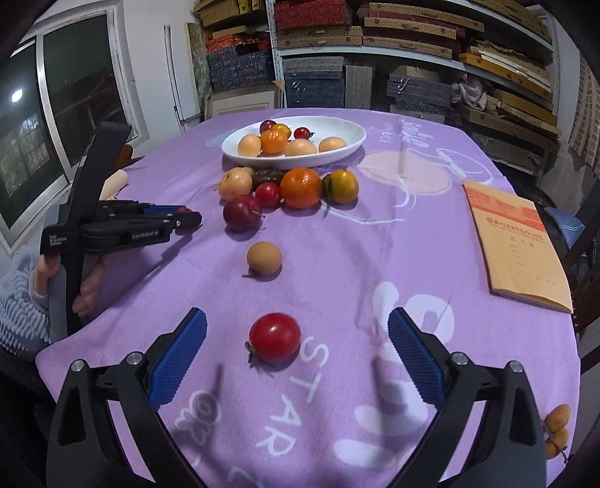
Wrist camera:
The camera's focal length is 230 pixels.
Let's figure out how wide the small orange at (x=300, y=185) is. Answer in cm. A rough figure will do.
4 centimetres.

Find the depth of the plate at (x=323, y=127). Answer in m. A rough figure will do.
0.44 metres.

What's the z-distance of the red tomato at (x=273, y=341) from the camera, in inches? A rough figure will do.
5 inches.

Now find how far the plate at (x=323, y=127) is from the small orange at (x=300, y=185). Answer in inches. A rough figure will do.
11 inches.

